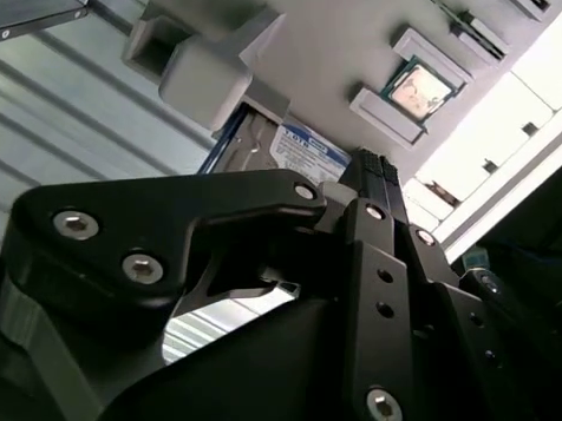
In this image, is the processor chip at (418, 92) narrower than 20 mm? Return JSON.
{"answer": false}
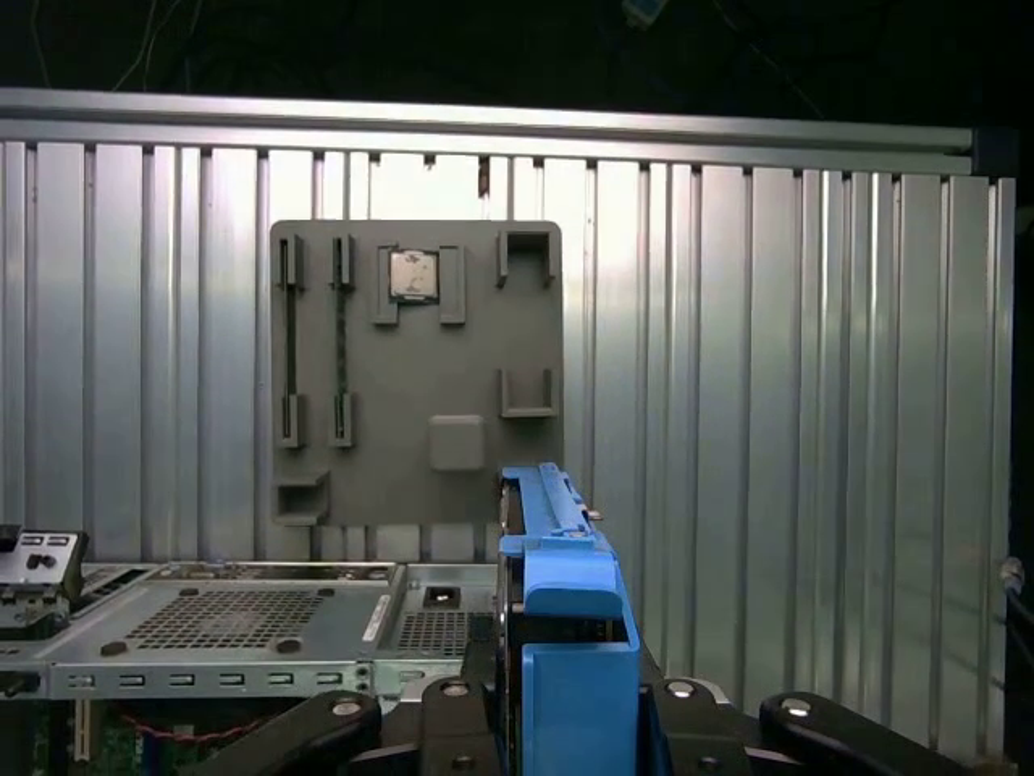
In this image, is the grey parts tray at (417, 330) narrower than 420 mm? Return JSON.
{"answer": true}
